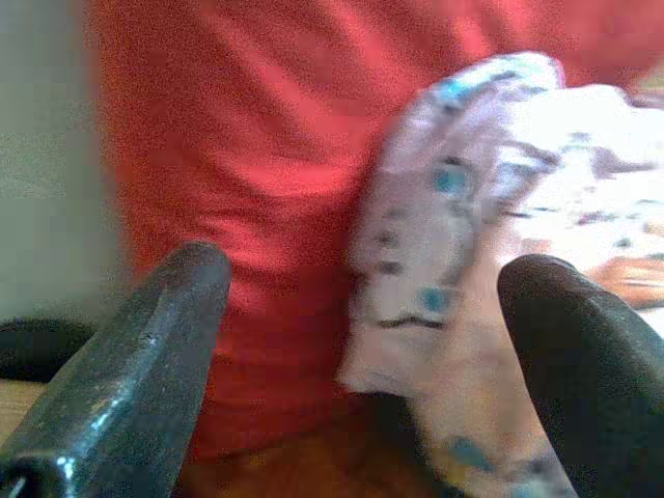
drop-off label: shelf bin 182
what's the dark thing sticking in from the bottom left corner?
a gripper finger
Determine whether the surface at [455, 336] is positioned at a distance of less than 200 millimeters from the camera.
No
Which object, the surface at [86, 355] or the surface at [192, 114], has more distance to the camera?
The surface at [192, 114]
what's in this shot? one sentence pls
A blurry close-up of a dark two-fingered gripper in front of a large piece of red fabric and a pale patterned cloth.
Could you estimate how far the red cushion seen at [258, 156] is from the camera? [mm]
Roughly 355 millimeters
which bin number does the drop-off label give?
The label gives bin 182.
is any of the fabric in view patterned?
Yes, the pale cloth has a pattern with blue spots on it.
